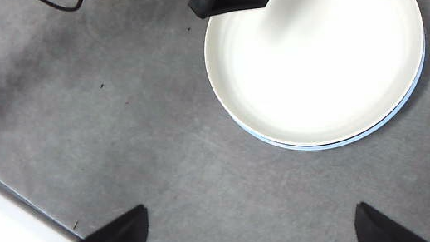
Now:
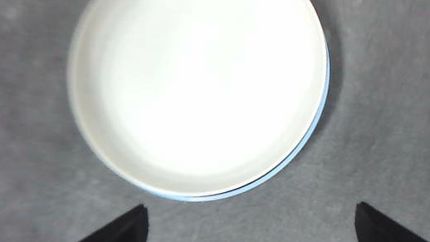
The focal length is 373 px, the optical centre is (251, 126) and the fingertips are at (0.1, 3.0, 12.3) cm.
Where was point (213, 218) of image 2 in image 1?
[301, 170]
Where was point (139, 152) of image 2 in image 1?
[247, 107]
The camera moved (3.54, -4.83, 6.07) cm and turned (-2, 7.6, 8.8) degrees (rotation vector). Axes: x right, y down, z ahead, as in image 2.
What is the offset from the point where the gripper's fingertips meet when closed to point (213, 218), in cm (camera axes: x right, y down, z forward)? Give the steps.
Match in image 1: (301, 170)
Lens distortion: small
Corrected for the turn = (301, 170) rotated by (2, -7.6, -8.8) degrees = (256, 152)
Shift in y = 152 − 218 = -66 px
Pixels from centre = 152 − 126 = 26 px
Depth = (focal length × move down − pixels from centre × move ahead) / shift = (373 × (-4.83) − 26 × 6.07) / (-66) = (-1801.59 − 157.82) / (-66) = -1959.41 / (-66) = 29.7 cm
Right of the camera = (x − centre x) × depth / focal length = (213 − 251) × 29.7 / 373 = -3.0 cm
Down from the camera = (y − centre y) × depth / focal length = (218 − 126) × 29.7 / 373 = 7.3 cm
From the fingertips = (right, down, depth) − fingertips = (-3.0, 7.3, 29.7) − (0.1, 3.0, 12.3) = (-3.1, 4.3, 17.4) cm
Would the fingertips close on that exact spot? no
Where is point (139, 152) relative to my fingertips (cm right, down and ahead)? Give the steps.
Match in image 1: (247, 107)
Lens distortion: small
Corrected for the turn = (247, 107) rotated by (2, -7.6, -8.8) degrees = (193, 98)
Shift in x = 193 − 139 = 54 px
Pixels from centre = 193 − 251 = -58 px
Depth = (focal length × move right − pixels from centre × move ahead) / shift = (373 × 3.54 − (-58) × 6.07) / 54 = (1320.42 − (-352.06)) / 54 = 1672.48 / 54 = 31.0 cm
Right of the camera = (x − centre x) × depth / focal length = (139 − 251) × 31.0 / 373 = -9.3 cm
Down from the camera = (y − centre y) × depth / focal length = (152 − 126) × 31.0 / 373 = 2.2 cm
From the fingertips = (right, down, depth) − fingertips = (-9.3, 2.2, 31.0) − (0.1, 3.0, 12.3) = (-9.4, -0.8, 18.7) cm
Would the fingertips close on that exact spot? no
